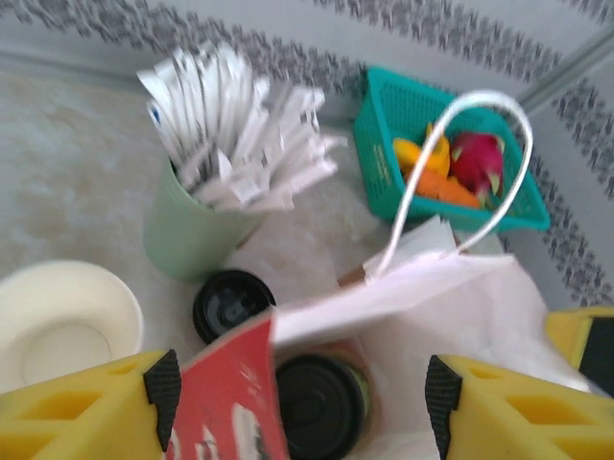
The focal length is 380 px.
| the mint-green cup at (190, 239) lateral offset from jaws (centimetres) | 10.3 to the left |
| jaw tip to the black lid at (233, 296) distance (centimetres) | 33.9 |
| axial distance tip to the mint-green cup at (190, 239) (centimetres) | 23.6 |
